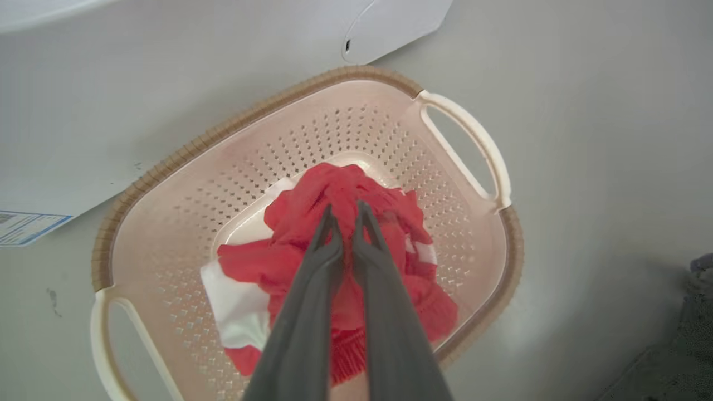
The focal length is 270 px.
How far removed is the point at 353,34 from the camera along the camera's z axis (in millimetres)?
282

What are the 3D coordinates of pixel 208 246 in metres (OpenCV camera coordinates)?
(-0.160, 0.058, 0.300)

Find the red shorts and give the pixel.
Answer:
(289, 214)

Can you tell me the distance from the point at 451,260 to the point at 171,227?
0.941 ft

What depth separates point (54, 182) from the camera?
0.840 ft

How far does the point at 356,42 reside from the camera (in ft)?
0.978

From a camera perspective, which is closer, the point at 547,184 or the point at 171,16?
the point at 171,16

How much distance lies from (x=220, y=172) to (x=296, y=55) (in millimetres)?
135

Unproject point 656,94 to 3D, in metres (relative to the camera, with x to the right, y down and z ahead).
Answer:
(0.483, -0.157, 0.414)

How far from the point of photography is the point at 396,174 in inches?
14.15

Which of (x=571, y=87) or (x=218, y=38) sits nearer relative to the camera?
(x=218, y=38)

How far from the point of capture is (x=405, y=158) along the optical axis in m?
0.337

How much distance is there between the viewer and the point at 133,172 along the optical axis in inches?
12.27

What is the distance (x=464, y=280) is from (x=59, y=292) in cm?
51.1

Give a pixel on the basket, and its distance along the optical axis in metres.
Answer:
[222,131], 0.216 metres

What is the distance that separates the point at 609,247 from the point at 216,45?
529 millimetres

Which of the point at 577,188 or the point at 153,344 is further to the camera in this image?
the point at 577,188

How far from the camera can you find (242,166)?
0.267m

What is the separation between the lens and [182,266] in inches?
10.15
